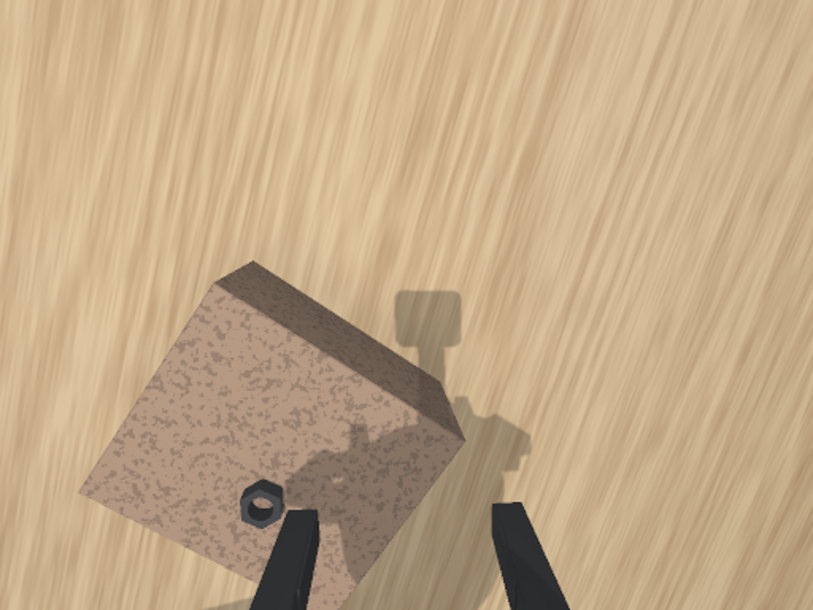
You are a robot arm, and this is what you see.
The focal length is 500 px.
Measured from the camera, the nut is 253 mm away.
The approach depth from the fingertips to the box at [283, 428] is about 115 mm.
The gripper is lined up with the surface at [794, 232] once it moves 275 mm right and 40 mm up.
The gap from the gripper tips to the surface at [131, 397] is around 271 mm.
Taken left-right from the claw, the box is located 59 mm left.
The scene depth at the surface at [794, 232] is 348 mm.
